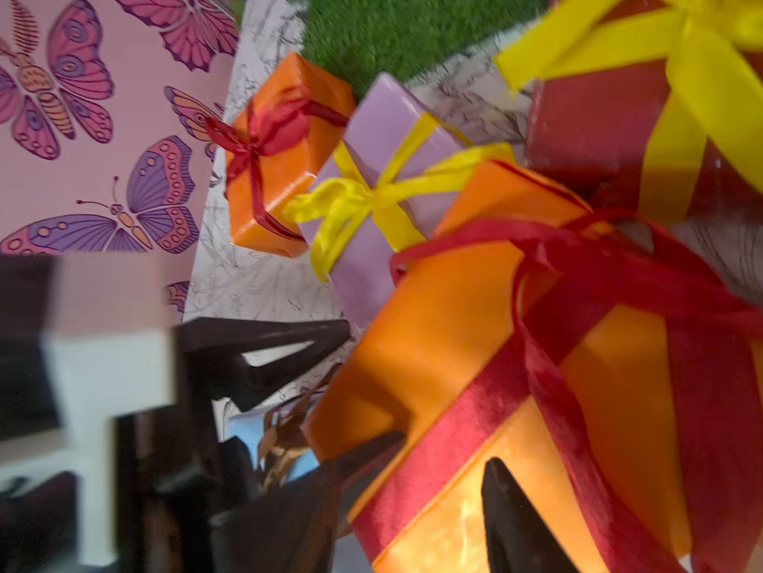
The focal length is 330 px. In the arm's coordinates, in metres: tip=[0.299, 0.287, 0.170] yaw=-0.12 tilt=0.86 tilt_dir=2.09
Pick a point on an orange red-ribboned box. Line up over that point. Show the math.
Orange red-ribboned box: pixel (681, 389)
Spot straight below the gripper: (480, 444)
Offset right in the picture: about 0.067 m
Offset up in the picture: about 0.024 m
Picture right, in the arm's axes = (cos(yaw), sin(yaw)) = (cos(-0.12), sin(-0.12)) = (0.993, -0.120)
Picture up, in the arm's axes = (-sin(yaw), cos(yaw)) = (0.120, 0.993)
Move = offset right * picture right + offset up * picture up = 0.067 * (0.993, -0.120) + 0.024 * (0.120, 0.993) = (0.069, 0.016) m
Goal = tip + move = (0.299, 0.287) + (0.069, 0.016) = (0.368, 0.303) m
Distance to move = sqrt(0.069^2 + 0.016^2) = 0.071 m
Lined up before the move (within 0.02 m)? 0.071 >= 0.02, so no
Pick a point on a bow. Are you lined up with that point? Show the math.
Bow: pixel (343, 200)
Spot straight below the gripper: (480, 444)
Offset right in the picture: about -0.104 m
Offset up in the picture: about 0.133 m
Picture right, in the arm's axes = (cos(yaw), sin(yaw)) = (cos(-0.12), sin(-0.12)) = (0.993, -0.120)
Picture up, in the arm's axes = (-sin(yaw), cos(yaw)) = (0.120, 0.993)
Move = offset right * picture right + offset up * picture up = -0.104 * (0.993, -0.120) + 0.133 * (0.120, 0.993) = (-0.087, 0.145) m
Goal = tip + move = (0.299, 0.287) + (-0.087, 0.145) = (0.212, 0.432) m
Distance to move = sqrt((-0.087)^2 + 0.145^2) = 0.169 m
Lined up (within 0.02 m)? 0.169 >= 0.02, so no
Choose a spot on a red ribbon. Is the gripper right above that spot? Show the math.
Red ribbon: pixel (714, 364)
Spot straight below the gripper: (480, 444)
Offset right in the picture: about 0.075 m
Offset up in the picture: about 0.031 m
Picture right, in the arm's axes = (cos(yaw), sin(yaw)) = (cos(-0.12), sin(-0.12)) = (0.993, -0.120)
Picture up, in the arm's axes = (-sin(yaw), cos(yaw)) = (0.120, 0.993)
Move = offset right * picture right + offset up * picture up = 0.075 * (0.993, -0.120) + 0.031 * (0.120, 0.993) = (0.078, 0.022) m
Goal = tip + move = (0.299, 0.287) + (0.078, 0.022) = (0.377, 0.309) m
Distance to move = sqrt(0.078^2 + 0.022^2) = 0.081 m
Lined up (within 0.02 m)? 0.081 >= 0.02, so no
